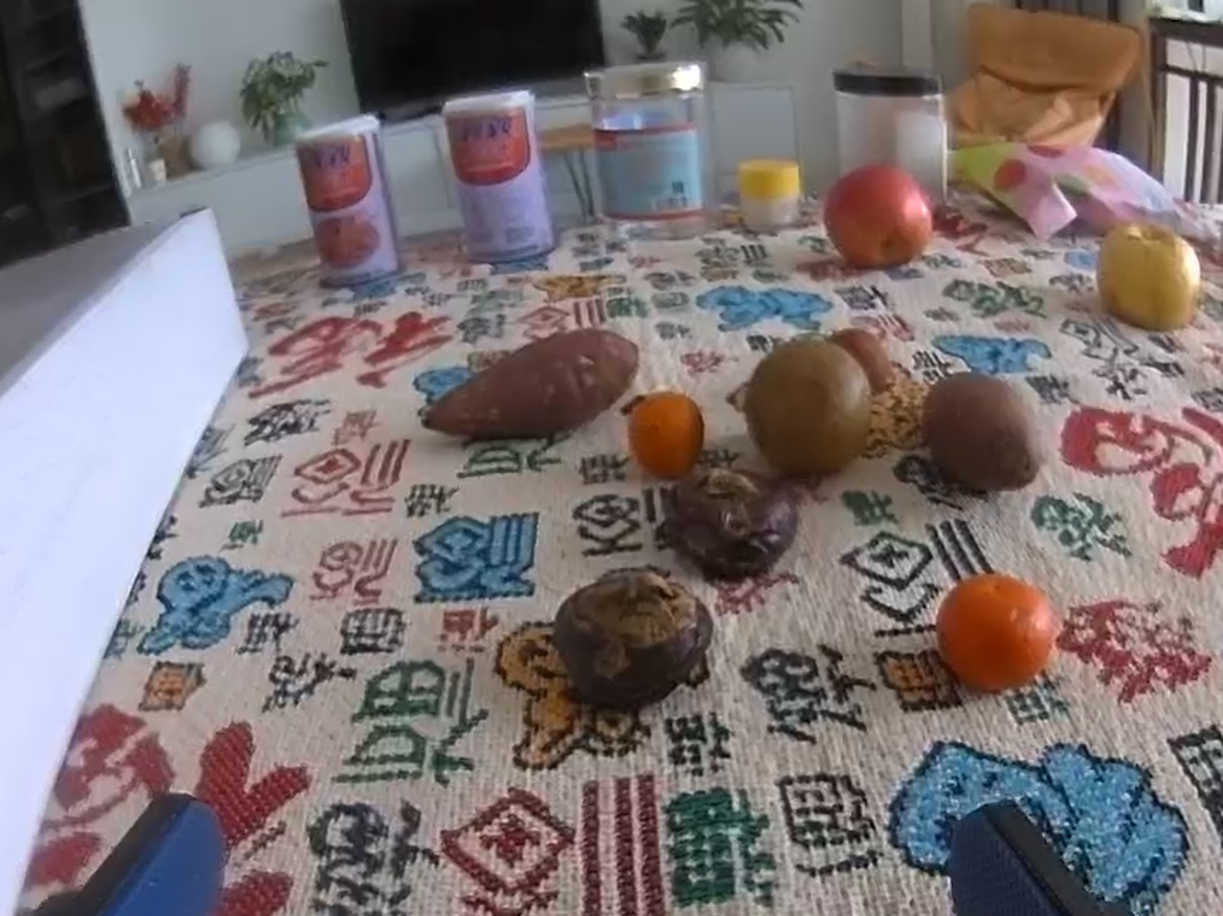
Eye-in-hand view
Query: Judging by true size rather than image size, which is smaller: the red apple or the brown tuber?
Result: The brown tuber.
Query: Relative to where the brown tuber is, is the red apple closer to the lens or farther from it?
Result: Farther.
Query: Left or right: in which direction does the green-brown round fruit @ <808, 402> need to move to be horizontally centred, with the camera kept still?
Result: Left.
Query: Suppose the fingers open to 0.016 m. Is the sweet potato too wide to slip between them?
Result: Yes.
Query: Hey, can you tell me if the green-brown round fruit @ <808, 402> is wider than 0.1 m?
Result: No.
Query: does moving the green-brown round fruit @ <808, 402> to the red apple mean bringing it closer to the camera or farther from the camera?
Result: Farther.
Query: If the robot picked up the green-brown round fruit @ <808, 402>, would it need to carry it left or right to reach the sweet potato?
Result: Left.
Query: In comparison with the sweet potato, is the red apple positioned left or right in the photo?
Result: Right.
